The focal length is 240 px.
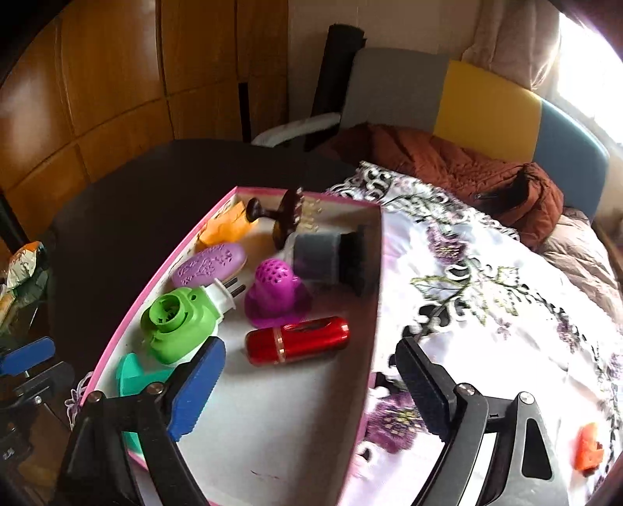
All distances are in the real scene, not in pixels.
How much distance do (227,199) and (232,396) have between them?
0.216 meters

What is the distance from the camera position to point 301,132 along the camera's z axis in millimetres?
671

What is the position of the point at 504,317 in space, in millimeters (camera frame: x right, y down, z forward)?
(201, 47, 183)

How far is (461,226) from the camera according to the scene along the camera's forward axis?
282 mm

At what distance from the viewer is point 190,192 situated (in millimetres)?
337

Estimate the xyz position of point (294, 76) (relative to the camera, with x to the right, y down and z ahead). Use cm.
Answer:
(-8.3, -109.1, 99.8)

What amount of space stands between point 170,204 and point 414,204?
0.360m

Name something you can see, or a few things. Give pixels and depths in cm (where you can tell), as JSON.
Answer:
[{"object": "pink-rimmed tray", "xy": [372, 311]}, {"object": "floral cloth", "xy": [487, 296], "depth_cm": 20.1}]

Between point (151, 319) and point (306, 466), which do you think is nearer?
point (306, 466)

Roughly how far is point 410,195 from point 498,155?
585 millimetres

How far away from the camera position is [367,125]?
63.6 cm

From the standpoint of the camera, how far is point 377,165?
1.736ft

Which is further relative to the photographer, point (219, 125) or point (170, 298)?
point (219, 125)

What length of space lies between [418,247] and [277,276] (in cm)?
17.0

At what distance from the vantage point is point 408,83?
0.587m

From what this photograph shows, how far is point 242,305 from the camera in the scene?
0.624 feet

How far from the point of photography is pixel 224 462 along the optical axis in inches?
4.24

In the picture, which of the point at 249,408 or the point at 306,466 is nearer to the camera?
the point at 306,466
